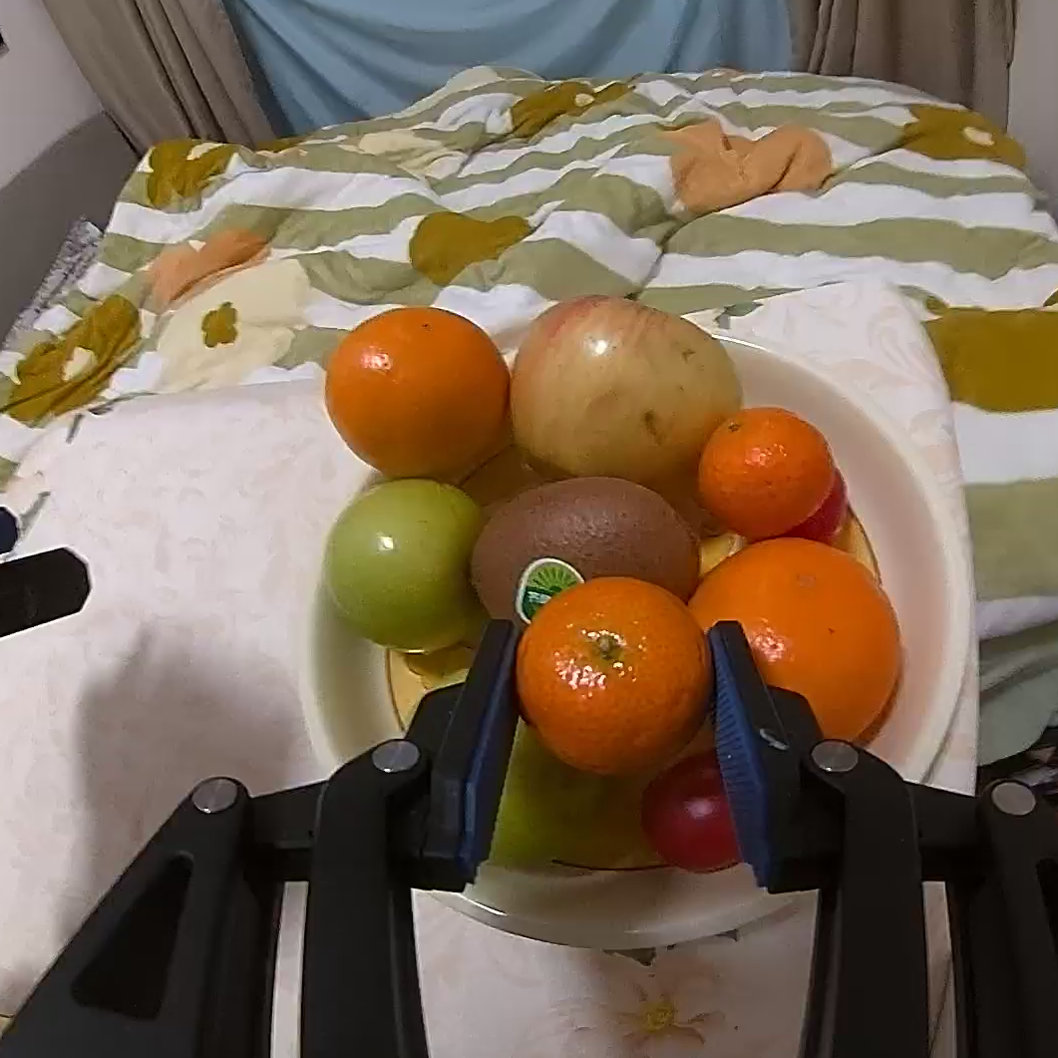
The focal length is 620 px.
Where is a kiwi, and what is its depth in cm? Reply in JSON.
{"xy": [584, 544], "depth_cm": 14.4}
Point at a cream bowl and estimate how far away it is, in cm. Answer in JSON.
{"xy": [928, 505], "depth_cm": 16.0}
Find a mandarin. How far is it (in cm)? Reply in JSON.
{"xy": [614, 674], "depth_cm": 10.0}
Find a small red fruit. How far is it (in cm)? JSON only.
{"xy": [694, 814], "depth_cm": 12.8}
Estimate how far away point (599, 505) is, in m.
0.148
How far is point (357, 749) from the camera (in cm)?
15.5
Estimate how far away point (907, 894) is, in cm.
5.0
